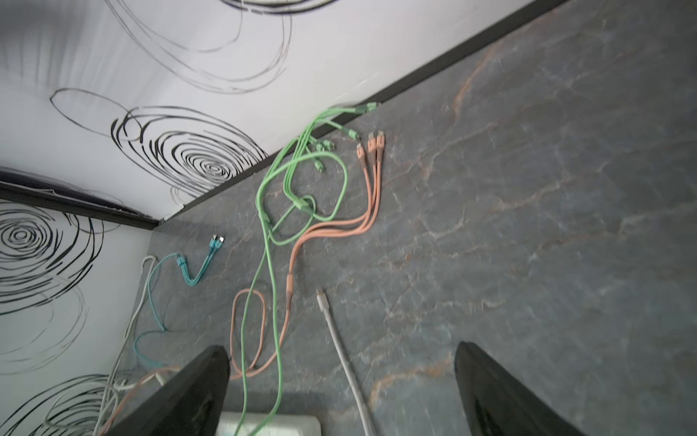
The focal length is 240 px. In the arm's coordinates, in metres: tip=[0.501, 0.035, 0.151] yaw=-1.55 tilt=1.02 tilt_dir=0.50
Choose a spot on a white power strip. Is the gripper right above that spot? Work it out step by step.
White power strip: pixel (296, 421)
Going straight down, the gripper lands at: (444, 341)
Error right in the picture ≈ -0.152 m
Error up in the picture ≈ -0.074 m
Picture right, in the arm's axes = (cos(yaw), sin(yaw)) = (cos(-1.55), sin(-1.55)) = (0.021, -1.000)
Picture up, in the arm's axes = (-sin(yaw), cos(yaw)) = (1.000, 0.021)
Move = error right × picture right + error up × picture up = -0.152 × (0.021, -1.000) + (-0.074) × (1.000, 0.021) = (-0.077, 0.150) m
New position = tip + move = (0.501, 0.035) + (-0.077, 0.150) = (0.424, 0.185) m
Length of the move = √((-0.077)² + 0.150²) = 0.169 m
Lined up (within 0.02 m)? 0.169 ≥ 0.02, so no
